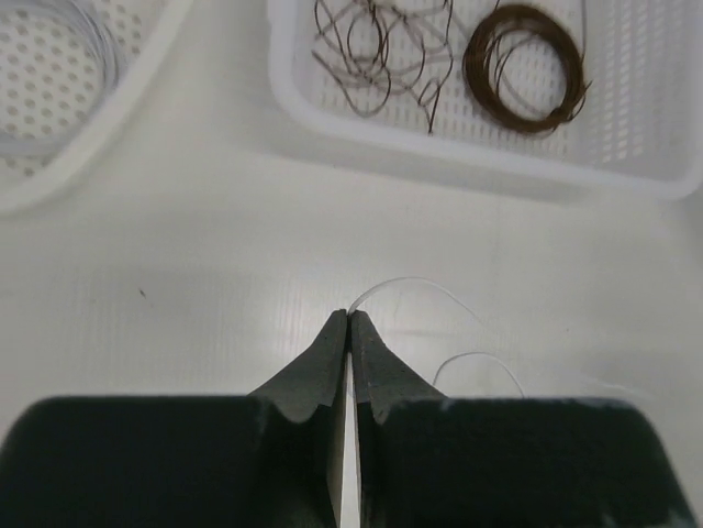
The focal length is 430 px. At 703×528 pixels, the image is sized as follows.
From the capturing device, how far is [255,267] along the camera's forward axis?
34.0 cm

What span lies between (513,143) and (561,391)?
24.1 cm

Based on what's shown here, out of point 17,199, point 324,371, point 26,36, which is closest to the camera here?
point 324,371

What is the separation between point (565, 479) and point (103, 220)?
0.35 metres

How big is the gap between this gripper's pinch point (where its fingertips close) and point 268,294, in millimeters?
203

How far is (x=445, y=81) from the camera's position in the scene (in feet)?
1.28

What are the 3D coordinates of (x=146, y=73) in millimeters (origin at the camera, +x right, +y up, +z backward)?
(-120, 114, -247)

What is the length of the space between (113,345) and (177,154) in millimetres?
149

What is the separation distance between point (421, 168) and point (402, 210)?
0.140ft

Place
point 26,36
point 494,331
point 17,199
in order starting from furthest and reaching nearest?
point 494,331 → point 26,36 → point 17,199

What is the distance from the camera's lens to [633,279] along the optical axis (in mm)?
445

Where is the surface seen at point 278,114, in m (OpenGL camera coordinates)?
(-0.062, 0.127, -0.352)

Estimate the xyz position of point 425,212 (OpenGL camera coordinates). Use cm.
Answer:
(6.4, 5.1, -38.4)

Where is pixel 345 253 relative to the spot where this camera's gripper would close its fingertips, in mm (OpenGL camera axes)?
(-5, 31, -211)

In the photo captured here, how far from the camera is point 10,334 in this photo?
292 mm

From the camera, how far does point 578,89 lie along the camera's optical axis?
0.41 m

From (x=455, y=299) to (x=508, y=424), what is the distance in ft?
1.19

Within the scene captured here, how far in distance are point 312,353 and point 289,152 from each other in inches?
11.03

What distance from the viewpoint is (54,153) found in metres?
0.30

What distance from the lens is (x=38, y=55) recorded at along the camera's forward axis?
304 mm

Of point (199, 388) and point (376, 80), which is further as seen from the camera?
point (376, 80)

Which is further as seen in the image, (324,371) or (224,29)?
(224,29)

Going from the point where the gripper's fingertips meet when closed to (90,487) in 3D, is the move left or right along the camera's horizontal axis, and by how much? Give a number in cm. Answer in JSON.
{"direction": "left", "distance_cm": 1.7}

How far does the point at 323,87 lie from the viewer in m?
0.36

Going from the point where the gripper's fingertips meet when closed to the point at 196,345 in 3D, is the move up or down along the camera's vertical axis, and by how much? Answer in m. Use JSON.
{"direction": "down", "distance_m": 0.040}

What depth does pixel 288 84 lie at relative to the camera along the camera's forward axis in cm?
25.2

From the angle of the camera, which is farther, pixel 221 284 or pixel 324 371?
pixel 221 284
